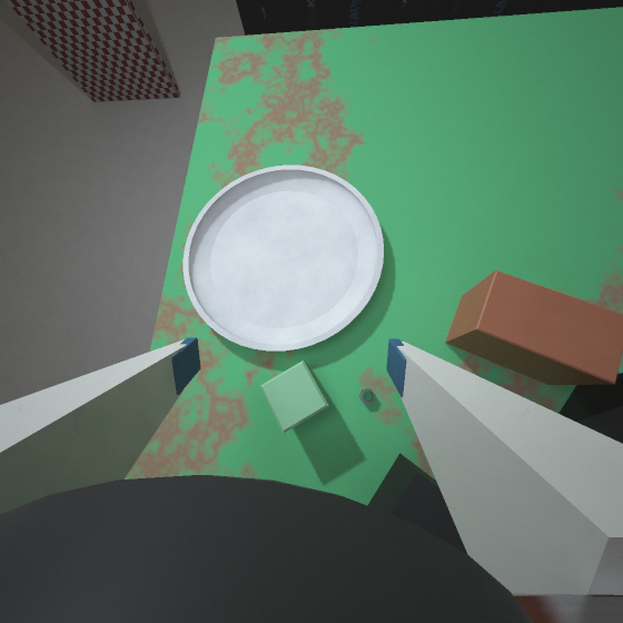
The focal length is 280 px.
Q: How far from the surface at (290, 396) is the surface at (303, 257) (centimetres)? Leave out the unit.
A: 11.1
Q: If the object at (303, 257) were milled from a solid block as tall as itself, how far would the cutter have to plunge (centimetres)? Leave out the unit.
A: 0.9
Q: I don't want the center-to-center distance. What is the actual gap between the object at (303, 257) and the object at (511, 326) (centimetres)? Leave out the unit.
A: 6.0
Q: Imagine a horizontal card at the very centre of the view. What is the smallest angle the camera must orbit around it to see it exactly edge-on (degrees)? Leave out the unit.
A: 74
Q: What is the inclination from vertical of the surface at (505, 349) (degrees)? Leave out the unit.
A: 0
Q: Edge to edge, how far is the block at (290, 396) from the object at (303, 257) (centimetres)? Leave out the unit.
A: 1.1
